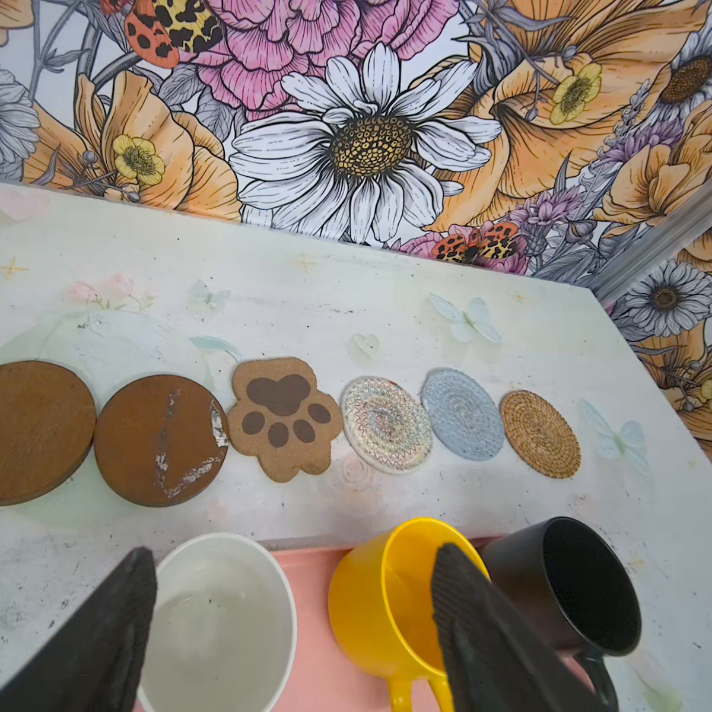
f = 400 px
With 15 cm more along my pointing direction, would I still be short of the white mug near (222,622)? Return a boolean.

False

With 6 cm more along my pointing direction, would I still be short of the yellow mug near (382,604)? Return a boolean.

True

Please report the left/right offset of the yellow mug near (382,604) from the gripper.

About 5.2 cm to the right, I think.

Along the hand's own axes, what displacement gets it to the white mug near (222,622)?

Shift 5.0 cm to the left, 20.3 cm down and 10.9 cm forward.

